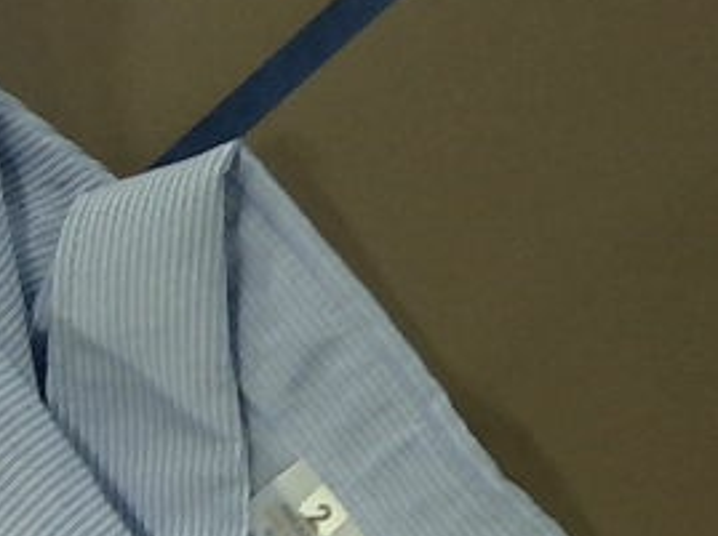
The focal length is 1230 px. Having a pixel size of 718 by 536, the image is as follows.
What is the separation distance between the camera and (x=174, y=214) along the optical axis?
280mm

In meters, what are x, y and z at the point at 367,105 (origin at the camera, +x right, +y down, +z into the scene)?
(0.002, -0.038, 0.285)

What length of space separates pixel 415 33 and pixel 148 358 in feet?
0.319

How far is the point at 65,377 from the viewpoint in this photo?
29.2cm

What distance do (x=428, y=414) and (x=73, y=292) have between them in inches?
3.45

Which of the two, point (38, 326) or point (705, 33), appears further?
point (38, 326)

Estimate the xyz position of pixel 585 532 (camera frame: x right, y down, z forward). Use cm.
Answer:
(5.1, 5.9, 27.8)

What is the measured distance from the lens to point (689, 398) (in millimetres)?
271

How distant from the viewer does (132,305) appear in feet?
0.938

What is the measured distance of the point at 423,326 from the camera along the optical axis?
28.4cm

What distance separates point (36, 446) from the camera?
0.937 feet

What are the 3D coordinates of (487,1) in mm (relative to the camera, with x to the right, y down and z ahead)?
(29, -60, 278)

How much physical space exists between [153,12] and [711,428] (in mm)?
161

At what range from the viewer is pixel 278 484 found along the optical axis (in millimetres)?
290

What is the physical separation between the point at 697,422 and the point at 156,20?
156mm

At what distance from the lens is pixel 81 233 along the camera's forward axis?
28.7 cm

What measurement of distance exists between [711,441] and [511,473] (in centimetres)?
4.4

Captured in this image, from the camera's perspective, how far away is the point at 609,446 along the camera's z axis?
27.6 cm

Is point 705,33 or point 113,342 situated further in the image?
point 113,342

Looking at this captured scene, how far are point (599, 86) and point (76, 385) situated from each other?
0.139 metres
